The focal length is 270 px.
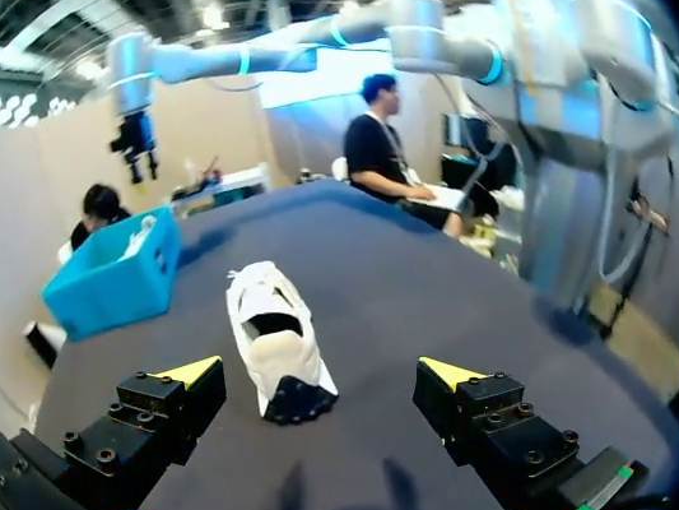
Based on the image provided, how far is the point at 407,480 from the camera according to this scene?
189mm

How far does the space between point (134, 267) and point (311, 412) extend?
15.68 inches

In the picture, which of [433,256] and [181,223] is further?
[181,223]

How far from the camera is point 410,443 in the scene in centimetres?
22.6

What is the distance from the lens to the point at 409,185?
57.79 inches

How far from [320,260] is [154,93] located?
249.1 cm

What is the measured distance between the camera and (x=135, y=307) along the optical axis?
416mm

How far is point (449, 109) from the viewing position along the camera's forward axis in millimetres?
2355

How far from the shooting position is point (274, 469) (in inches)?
8.18

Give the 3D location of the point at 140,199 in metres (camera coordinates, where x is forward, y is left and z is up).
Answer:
(2.146, 1.999, 0.578)

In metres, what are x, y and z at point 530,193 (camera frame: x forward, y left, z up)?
(0.644, -0.575, 0.186)

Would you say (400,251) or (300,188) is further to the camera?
(300,188)

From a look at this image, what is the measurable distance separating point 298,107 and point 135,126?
75.24 inches

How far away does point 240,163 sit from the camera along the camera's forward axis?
2229 mm

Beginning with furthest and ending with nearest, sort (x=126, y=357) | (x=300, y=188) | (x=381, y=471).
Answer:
1. (x=300, y=188)
2. (x=126, y=357)
3. (x=381, y=471)

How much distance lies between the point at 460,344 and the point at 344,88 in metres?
1.888

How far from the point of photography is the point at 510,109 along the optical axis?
1.617 ft

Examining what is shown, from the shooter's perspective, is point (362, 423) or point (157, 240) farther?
point (157, 240)

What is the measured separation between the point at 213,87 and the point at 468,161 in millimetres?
2433

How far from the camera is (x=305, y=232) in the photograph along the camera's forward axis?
2.308 feet

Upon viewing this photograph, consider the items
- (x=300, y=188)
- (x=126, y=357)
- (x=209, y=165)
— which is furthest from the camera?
(x=209, y=165)

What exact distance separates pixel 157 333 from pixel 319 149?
7.085ft

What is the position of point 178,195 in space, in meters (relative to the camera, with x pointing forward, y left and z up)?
(1.647, 1.139, 0.431)
